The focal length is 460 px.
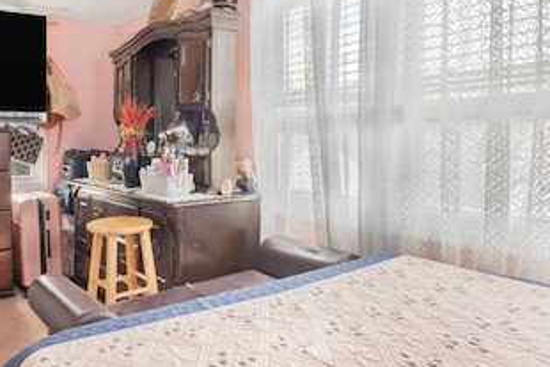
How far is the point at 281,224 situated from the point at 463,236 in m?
0.88

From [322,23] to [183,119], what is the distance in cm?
107

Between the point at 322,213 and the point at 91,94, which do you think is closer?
the point at 322,213

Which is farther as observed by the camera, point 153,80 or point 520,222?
point 153,80

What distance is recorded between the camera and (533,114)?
168 centimetres

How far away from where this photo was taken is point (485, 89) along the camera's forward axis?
5.80 feet

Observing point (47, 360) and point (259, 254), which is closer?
point (47, 360)

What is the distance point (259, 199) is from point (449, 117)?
107 centimetres

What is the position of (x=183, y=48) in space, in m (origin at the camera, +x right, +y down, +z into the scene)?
(-0.57, -0.84, 2.72)

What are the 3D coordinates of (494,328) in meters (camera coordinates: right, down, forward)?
(0.48, 0.33, 1.27)

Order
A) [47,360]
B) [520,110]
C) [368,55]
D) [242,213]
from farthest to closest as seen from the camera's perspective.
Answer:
[242,213]
[368,55]
[520,110]
[47,360]

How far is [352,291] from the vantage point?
1.46 metres

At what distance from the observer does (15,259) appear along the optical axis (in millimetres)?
3191

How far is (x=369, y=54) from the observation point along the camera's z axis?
207 cm

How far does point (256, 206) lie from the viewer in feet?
8.47

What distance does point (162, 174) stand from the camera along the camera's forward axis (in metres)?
2.45

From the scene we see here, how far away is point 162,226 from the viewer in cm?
233

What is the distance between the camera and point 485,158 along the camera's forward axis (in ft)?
5.90

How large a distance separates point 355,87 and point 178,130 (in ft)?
3.72

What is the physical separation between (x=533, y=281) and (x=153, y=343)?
4.10 ft

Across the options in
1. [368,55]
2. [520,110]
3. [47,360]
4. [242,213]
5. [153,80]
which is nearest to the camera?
[47,360]

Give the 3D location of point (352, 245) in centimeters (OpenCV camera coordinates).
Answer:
(31, 27, 226)

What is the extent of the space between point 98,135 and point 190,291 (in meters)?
2.54
